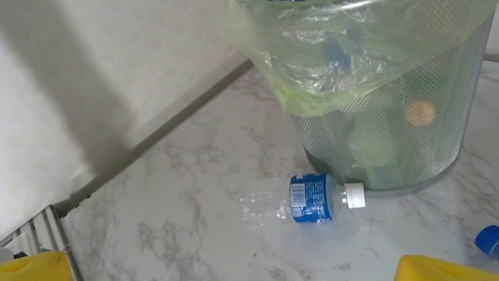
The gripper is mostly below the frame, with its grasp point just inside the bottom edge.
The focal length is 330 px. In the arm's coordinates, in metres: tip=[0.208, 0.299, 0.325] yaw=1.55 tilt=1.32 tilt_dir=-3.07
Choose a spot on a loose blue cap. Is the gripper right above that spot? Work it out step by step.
Loose blue cap: at (490, 238)
Spot straight below the gripper: below the picture
Error right in the picture ≈ 0.172 m
Error up in the picture ≈ 0.143 m
Picture right, in the arm's axes = (cos(yaw), sin(yaw)) = (cos(1.55), sin(1.55)) = (0.021, 1.000)
Picture up, in the arm's axes = (-sin(yaw), cos(yaw)) = (-1.000, 0.021)
Move = error right × picture right + error up × picture up = 0.172 × (0.021, 1.000) + 0.143 × (-1.000, 0.021) = (-0.139, 0.175) m
New position = tip + move = (0.208, 0.299) + (-0.139, 0.175) = (0.069, 0.474) m
Distance to move = √((-0.139)² + 0.175²) = 0.223 m
Lined up (within 0.02 m)? 0.223 ≥ 0.02, so no
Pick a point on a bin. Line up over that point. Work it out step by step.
Bin: at (382, 82)
Spot straight below the gripper: below the picture
Error right in the picture ≈ 0.105 m
Error up in the picture ≈ 0.216 m
Picture right, in the arm's axes = (cos(yaw), sin(yaw)) = (cos(1.55), sin(1.55)) = (0.021, 1.000)
Picture up, in the arm's axes = (-sin(yaw), cos(yaw)) = (-1.000, 0.021)
Move = error right × picture right + error up × picture up = 0.105 × (0.021, 1.000) + 0.216 × (-1.000, 0.021) = (-0.214, 0.110) m
New position = tip + move = (0.208, 0.299) + (-0.214, 0.110) = (-0.006, 0.409) m
Distance to move = √((-0.214)² + 0.110²) = 0.241 m
Lined up already (within 0.02 m)? 0.241 ≥ 0.02, so no
